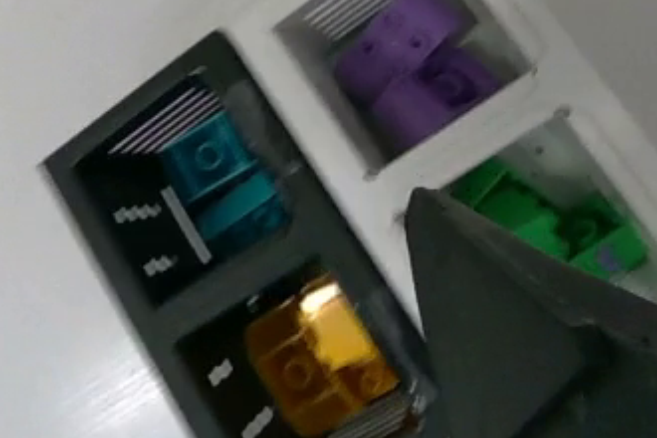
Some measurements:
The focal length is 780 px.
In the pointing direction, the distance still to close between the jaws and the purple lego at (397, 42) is 18.3 cm.
